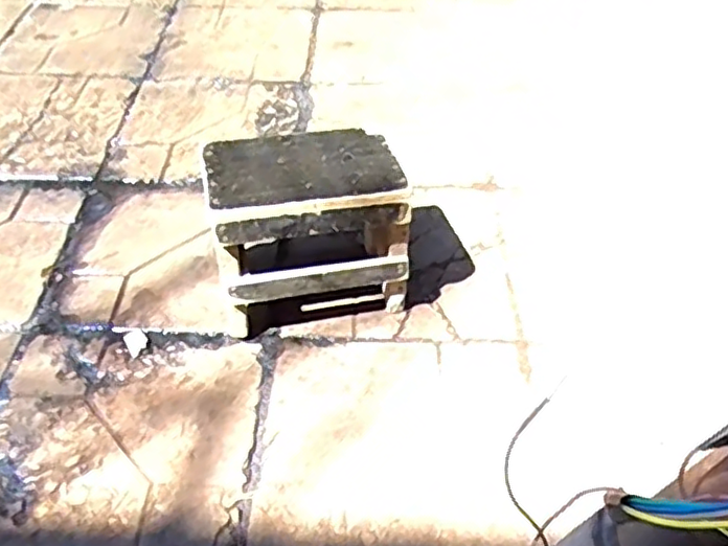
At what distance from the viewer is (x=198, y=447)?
978 millimetres

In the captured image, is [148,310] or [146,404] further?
[148,310]

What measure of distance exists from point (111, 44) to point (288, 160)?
108.0 centimetres

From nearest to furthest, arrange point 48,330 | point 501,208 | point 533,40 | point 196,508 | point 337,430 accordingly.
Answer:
1. point 196,508
2. point 337,430
3. point 48,330
4. point 501,208
5. point 533,40

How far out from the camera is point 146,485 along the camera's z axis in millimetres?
938

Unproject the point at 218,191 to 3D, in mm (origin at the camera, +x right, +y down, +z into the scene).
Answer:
(-212, -118, 998)

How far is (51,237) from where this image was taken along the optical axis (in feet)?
4.282

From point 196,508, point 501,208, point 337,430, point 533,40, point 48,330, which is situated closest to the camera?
point 196,508

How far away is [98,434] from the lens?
0.996 meters

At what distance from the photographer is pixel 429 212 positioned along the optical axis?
1.377 m

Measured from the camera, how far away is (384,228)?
1050 millimetres

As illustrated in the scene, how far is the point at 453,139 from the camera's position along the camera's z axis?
1566 millimetres

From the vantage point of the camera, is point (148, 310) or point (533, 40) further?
point (533, 40)

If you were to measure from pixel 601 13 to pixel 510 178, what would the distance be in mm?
944

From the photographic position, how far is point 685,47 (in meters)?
1.938

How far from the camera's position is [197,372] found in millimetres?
1082

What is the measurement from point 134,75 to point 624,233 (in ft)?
4.096

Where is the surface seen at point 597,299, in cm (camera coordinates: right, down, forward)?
(41.2, 4.7, 121.8)

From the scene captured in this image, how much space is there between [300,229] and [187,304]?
0.306m

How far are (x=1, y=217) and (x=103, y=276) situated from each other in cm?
27.8

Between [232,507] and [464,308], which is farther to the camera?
[464,308]

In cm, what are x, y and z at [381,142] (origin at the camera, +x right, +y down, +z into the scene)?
(2.8, -21.2, 112.3)

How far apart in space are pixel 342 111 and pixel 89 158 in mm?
581
